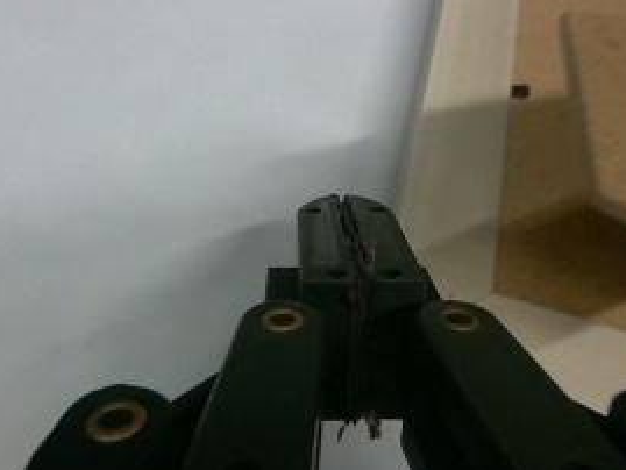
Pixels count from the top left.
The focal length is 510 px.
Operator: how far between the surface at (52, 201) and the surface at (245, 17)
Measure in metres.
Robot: 0.086 m
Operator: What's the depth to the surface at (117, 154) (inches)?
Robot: 5.3 in
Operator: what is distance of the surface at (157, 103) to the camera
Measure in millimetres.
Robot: 143 mm
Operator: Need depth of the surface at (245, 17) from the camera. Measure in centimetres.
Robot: 16.3 cm
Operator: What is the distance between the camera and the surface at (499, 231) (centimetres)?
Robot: 14.1 cm
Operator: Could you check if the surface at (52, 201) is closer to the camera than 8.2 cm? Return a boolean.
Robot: False
